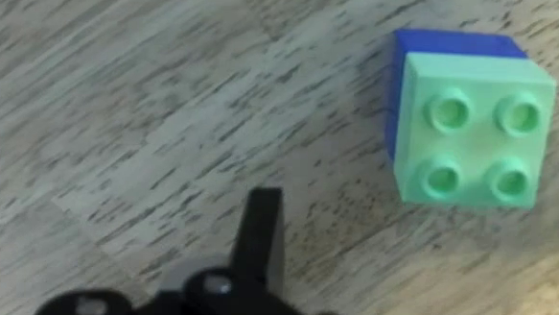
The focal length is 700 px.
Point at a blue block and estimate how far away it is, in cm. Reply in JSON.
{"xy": [412, 40], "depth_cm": 17.4}
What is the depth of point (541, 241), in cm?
21.6
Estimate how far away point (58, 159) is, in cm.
19.6
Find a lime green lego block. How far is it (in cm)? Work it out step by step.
Location: (477, 100)
Opposite edges: (469, 206), (479, 56)
Span in the image = √((479 − 469)² + (206 − 56)²) = 150 px
Actual span ≈ 3.4 cm
Depth = focal length × actual span ÷ span in the image = 700 × 3.4 ÷ 150 = 15.9 cm
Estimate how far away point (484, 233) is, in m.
0.214
